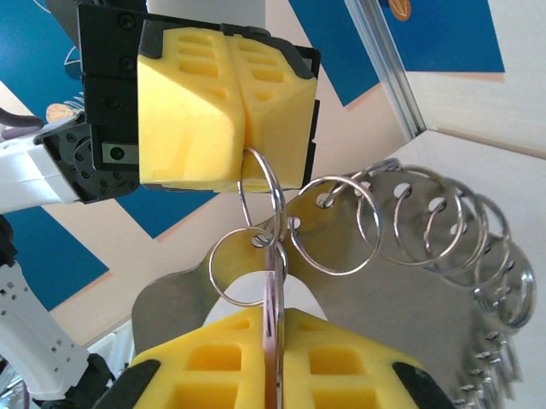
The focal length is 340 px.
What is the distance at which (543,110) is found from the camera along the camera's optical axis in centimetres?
46.1

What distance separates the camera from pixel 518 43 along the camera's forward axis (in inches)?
17.20

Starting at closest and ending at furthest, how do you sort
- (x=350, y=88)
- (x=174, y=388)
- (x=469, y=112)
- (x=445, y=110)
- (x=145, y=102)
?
(x=174, y=388) → (x=145, y=102) → (x=469, y=112) → (x=445, y=110) → (x=350, y=88)

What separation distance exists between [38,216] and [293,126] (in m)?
0.78

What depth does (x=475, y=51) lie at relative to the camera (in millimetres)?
507

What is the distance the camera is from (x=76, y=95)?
0.62 m

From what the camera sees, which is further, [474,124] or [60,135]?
[474,124]

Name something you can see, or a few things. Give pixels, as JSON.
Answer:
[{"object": "key", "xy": [272, 328]}]

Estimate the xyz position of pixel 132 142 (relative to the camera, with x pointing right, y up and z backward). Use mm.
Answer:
(-61, 27, -148)

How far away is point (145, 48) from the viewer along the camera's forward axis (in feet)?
0.28

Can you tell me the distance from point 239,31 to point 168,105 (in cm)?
5.7

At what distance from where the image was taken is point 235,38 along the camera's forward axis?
11.1cm

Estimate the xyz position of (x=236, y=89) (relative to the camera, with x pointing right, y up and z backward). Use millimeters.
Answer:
(-8, 27, -80)

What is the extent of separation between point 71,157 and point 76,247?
588 millimetres

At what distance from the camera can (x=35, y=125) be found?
252 mm

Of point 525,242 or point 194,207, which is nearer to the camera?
point 525,242

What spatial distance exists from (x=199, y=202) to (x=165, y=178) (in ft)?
2.21

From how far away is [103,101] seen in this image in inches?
5.19
